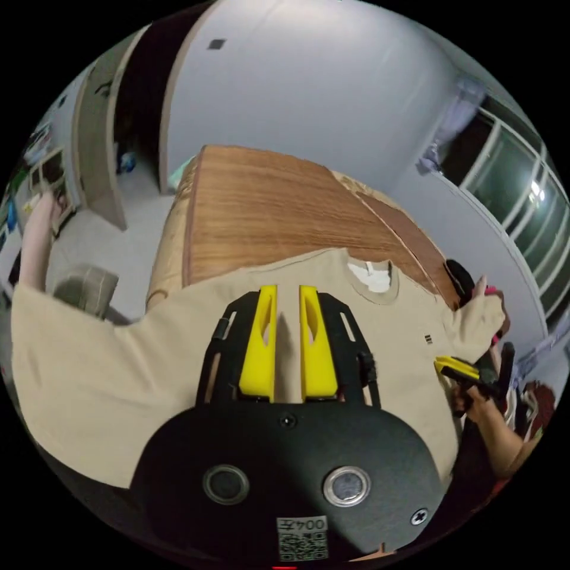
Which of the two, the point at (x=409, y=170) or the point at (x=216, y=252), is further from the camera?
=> the point at (x=409, y=170)
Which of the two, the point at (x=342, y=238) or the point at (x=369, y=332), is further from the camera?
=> the point at (x=342, y=238)
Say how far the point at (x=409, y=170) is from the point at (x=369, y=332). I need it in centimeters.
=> 272.5 cm
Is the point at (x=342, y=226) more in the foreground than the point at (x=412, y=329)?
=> no
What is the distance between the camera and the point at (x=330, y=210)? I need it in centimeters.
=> 55.5 cm
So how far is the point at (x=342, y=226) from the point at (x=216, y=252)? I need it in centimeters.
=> 40.7 cm
